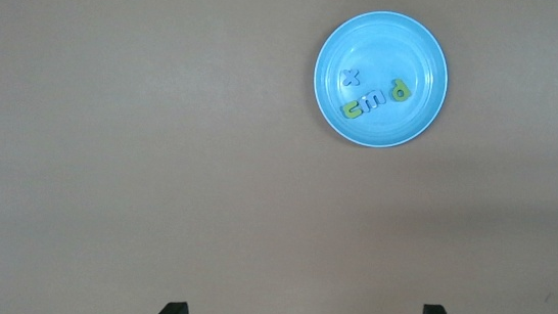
The blue plate: how wide, in cm? Format: JSON
Answer:
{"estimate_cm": 20.0}
